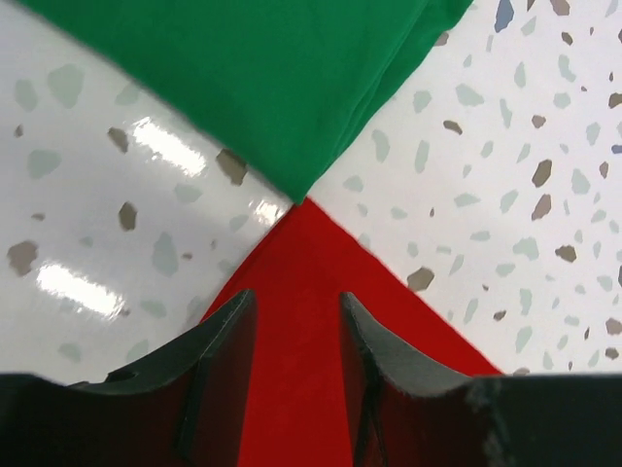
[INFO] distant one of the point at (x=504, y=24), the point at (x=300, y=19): the point at (x=504, y=24)
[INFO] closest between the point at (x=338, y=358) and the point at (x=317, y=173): the point at (x=317, y=173)
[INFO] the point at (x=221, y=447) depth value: 9 cm
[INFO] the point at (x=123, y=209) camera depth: 19 cm
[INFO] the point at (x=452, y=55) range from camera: 23 cm
